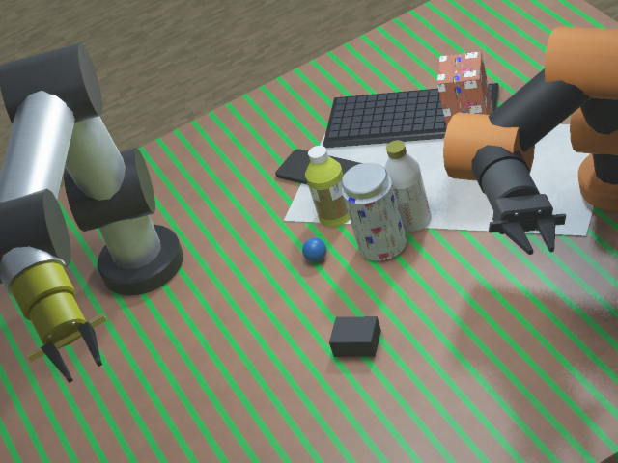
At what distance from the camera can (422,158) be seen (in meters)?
2.457

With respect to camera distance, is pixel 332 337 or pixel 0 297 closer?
pixel 332 337

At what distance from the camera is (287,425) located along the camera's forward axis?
2086mm

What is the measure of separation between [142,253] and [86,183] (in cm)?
18.7

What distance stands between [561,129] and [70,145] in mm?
833

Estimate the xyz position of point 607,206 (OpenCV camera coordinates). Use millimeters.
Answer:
(466, -38, 2245)

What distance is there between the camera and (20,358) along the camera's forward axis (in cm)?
232.8

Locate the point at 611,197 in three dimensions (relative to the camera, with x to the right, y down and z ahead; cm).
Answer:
(46.8, -5.3, 222.9)

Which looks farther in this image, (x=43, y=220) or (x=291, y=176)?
(x=291, y=176)

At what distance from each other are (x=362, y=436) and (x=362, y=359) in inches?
5.85

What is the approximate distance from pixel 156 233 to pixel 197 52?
6.846 ft

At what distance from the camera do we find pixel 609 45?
79.17 inches

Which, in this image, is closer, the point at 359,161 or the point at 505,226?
the point at 505,226

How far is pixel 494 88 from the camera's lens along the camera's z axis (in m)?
2.530

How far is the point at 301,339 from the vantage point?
7.249ft

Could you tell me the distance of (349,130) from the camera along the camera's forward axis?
253.7cm

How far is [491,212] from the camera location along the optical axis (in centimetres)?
231.5
